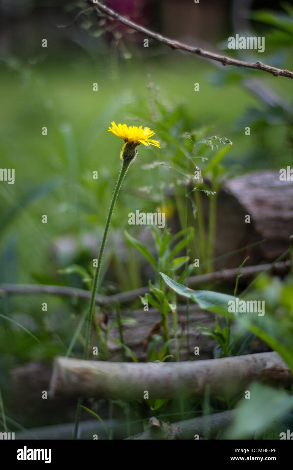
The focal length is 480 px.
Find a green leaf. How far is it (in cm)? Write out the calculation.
Position in the image: (202, 296)
Edge pixels: (159, 273), (233, 315)
Size in pixels = √((233 − 159)² + (315 − 273)²) = 85 px
Real size ≈ 5.3 cm
Depth = focal length × real size ÷ size in pixels = 480 × 5.3 ÷ 85 = 29.9 cm
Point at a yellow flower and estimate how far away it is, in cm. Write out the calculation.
Position in the image: (133, 135)
Edge pixels: (108, 129), (158, 142)
Size in pixels = √((158 − 108)² + (142 − 129)²) = 52 px
Real size ≈ 3.5 cm
Depth = focal length × real size ÷ size in pixels = 480 × 3.5 ÷ 52 = 32.3 cm
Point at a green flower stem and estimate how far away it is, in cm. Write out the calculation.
Position in the image: (96, 279)
Edge pixels: (73, 437), (124, 159)
Size in pixels = √((124 − 73)² + (437 − 159)²) = 283 px
Real size ≈ 19.5 cm
Depth = focal length × real size ÷ size in pixels = 480 × 19.5 ÷ 283 = 33.1 cm
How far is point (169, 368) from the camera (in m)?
0.309
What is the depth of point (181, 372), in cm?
30.9
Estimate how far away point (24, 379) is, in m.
0.453
